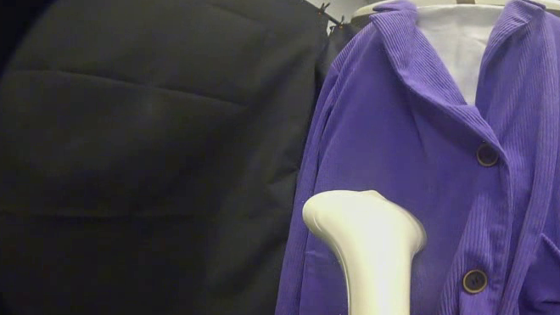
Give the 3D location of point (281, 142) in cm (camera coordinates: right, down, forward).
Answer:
(0.2, -5.7, 91.4)

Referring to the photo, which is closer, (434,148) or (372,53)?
(434,148)

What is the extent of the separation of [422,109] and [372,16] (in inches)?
6.12

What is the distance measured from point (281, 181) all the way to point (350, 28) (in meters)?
0.858

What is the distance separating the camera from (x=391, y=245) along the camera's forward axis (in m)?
0.137

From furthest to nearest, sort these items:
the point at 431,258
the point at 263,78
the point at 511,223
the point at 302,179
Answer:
1. the point at 263,78
2. the point at 302,179
3. the point at 431,258
4. the point at 511,223

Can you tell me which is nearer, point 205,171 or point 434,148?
point 434,148

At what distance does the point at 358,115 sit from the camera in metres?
0.290

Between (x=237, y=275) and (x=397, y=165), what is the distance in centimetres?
65.6

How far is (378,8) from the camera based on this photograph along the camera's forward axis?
0.993 ft

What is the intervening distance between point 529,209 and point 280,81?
903 mm

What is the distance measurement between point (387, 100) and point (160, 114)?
1.927ft

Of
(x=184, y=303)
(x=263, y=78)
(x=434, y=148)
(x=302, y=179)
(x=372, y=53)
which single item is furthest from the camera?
(x=263, y=78)

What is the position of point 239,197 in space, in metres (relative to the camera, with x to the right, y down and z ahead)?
(-0.120, 0.126, 0.800)

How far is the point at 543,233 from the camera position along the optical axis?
0.134m

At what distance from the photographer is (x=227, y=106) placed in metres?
0.805

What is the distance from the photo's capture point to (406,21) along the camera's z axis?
27.1cm

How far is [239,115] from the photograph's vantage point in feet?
2.730

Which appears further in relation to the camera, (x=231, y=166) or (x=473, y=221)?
(x=231, y=166)

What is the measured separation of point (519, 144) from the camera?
0.174m

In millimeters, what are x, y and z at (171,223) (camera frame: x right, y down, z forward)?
(-293, 175, 672)

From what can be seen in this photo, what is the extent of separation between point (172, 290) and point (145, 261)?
116 mm

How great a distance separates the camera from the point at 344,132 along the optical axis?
300 millimetres
